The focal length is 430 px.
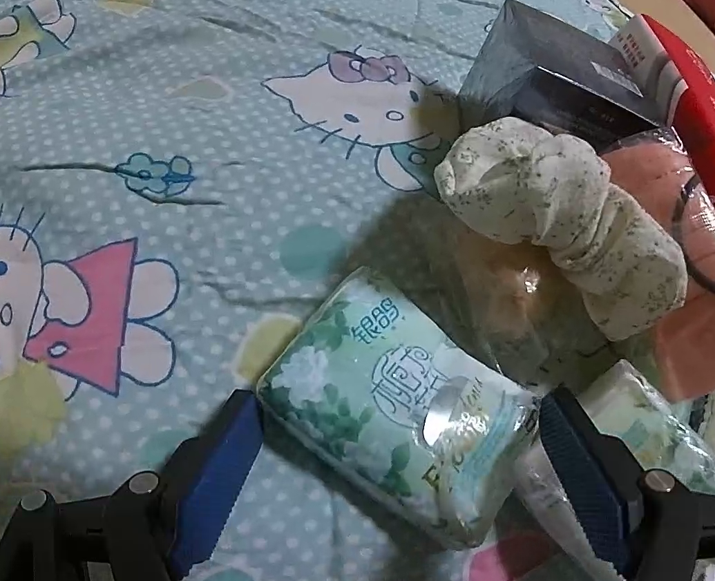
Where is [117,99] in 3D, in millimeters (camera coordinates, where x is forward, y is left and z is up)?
(145, 104, 78)

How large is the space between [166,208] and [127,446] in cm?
7.8

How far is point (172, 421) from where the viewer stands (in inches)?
4.33

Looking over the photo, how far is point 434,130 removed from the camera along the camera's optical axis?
0.19 m

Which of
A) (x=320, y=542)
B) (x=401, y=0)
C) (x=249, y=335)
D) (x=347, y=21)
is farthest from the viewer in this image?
(x=401, y=0)

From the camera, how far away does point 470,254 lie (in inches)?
5.10

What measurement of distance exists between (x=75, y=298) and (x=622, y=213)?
0.550 ft

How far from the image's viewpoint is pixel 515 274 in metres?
0.12

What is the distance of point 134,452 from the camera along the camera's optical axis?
0.337ft

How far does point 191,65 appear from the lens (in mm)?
163

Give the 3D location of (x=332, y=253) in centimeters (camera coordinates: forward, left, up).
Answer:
(14.7, 0.9, 1.3)

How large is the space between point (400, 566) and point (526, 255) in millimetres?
104

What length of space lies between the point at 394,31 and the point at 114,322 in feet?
0.69

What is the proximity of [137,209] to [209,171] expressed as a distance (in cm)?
3.0

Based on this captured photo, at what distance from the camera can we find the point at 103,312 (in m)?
0.12

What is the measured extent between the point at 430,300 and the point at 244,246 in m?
0.07

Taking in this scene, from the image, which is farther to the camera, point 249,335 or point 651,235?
point 249,335

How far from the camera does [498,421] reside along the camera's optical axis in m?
0.11

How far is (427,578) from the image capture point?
110mm

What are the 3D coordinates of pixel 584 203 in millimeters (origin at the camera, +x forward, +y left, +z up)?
(100, -60, 23)

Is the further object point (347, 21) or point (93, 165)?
point (347, 21)

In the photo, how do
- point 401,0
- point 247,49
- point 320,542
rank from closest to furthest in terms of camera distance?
point 320,542 < point 247,49 < point 401,0

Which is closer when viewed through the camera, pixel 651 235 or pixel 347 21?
pixel 651 235
